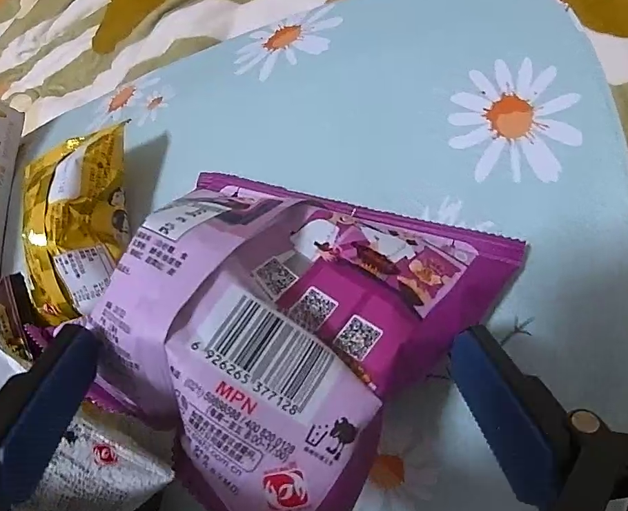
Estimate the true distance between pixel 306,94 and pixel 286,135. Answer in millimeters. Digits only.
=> 22
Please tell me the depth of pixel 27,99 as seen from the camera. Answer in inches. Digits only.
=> 27.2
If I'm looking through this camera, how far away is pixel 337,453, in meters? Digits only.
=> 0.096
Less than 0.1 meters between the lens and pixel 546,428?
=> Yes
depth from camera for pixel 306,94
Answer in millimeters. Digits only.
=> 185
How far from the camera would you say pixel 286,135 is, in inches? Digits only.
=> 7.3
